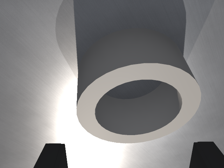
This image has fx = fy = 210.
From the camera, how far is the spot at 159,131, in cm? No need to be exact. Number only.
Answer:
21
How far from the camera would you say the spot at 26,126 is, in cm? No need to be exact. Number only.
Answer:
27
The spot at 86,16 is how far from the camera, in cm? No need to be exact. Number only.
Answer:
17
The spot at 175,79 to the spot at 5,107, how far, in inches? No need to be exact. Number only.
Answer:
7
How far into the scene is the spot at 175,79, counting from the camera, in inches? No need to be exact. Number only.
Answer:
6
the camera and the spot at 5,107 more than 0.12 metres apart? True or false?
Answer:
true
